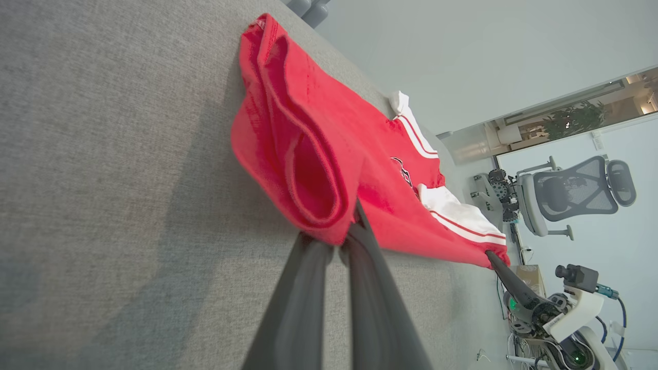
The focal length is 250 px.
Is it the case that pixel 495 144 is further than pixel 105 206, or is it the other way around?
pixel 495 144

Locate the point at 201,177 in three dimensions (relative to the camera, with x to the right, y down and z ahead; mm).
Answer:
(-72, 0, 143)

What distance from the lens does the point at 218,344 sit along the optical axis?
0.432ft

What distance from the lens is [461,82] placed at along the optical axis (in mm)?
869

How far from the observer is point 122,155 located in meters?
0.117

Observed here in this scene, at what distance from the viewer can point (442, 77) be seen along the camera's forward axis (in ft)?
2.746

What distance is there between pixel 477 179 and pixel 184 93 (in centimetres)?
263.2

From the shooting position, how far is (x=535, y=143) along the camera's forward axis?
3.286 meters

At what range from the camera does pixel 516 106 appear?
3.290 ft

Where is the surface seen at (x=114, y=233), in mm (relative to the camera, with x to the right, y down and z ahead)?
(-95, 25, 109)

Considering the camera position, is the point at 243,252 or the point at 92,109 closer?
the point at 92,109

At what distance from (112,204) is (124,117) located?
43 mm

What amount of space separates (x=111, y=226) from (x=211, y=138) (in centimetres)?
6.8

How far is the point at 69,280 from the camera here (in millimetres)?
95

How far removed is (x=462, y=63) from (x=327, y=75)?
2.340 feet

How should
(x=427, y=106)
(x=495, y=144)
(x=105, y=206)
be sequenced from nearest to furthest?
1. (x=105, y=206)
2. (x=427, y=106)
3. (x=495, y=144)

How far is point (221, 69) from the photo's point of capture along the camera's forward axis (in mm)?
170
